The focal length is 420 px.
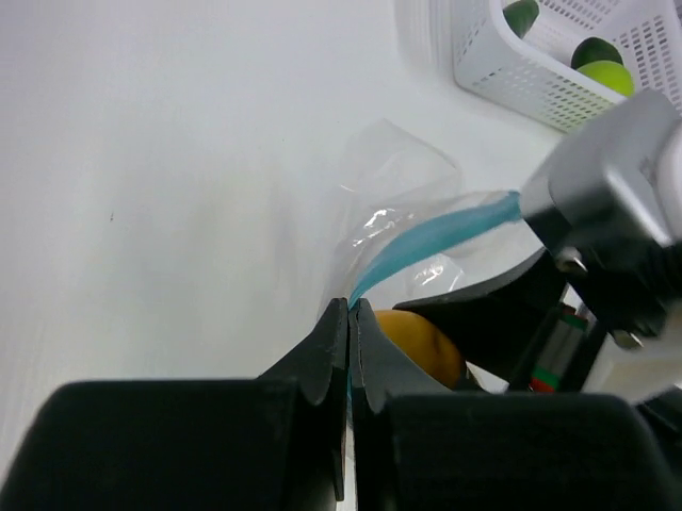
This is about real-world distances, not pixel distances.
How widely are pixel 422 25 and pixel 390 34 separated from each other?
0.183 feet

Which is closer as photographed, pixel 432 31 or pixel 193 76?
pixel 193 76

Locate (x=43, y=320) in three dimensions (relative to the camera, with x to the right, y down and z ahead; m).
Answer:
(-0.190, 0.041, 0.258)

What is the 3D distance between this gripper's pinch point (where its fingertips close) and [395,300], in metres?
0.229

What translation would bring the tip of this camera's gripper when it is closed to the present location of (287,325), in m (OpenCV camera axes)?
(-0.047, 0.035, 0.176)

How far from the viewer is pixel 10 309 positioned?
0.252 meters

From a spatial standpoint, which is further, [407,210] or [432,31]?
[432,31]

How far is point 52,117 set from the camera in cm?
29.0

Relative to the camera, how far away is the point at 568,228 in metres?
0.086

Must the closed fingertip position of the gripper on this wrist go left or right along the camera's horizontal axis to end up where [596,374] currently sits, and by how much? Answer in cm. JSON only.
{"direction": "right", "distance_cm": 7.2}

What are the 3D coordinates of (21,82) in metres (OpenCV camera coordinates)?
(-0.227, -0.121, 0.288)

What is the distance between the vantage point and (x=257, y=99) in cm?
36.5

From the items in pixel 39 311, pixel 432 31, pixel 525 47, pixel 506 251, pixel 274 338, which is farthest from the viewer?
pixel 432 31

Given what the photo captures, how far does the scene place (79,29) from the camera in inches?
12.37

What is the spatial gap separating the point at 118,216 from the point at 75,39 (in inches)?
5.66

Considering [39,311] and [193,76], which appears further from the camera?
[193,76]

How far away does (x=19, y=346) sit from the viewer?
0.250 metres

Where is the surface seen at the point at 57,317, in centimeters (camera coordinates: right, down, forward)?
(-18.4, 3.9, 26.1)

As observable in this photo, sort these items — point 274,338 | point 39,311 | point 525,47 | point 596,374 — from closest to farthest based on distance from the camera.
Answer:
1. point 596,374
2. point 39,311
3. point 274,338
4. point 525,47

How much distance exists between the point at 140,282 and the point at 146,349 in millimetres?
46

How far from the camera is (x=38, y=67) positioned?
295mm

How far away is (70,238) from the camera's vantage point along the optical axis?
27.6 centimetres

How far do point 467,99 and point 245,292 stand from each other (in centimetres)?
34.9

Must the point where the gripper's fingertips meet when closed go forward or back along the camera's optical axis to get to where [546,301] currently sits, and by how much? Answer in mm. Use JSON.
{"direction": "forward", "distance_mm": 23}

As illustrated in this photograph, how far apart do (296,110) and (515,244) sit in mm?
273

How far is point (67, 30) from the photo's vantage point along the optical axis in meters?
0.310

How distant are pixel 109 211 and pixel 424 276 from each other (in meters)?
0.266
